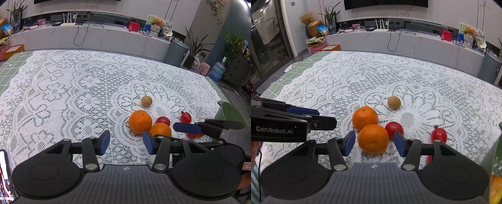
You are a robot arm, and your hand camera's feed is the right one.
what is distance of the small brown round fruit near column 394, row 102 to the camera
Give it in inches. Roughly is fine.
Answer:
9 inches.
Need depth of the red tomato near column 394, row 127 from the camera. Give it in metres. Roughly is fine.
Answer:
It's 0.18 metres away.
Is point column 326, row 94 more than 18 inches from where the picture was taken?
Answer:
no
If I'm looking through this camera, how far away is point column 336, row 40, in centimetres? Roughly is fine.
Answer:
I'd estimate 165 centimetres.
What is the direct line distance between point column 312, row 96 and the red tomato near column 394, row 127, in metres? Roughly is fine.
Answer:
Looks like 0.24 metres.
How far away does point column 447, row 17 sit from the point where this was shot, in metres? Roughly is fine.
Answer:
It's 0.96 metres away.
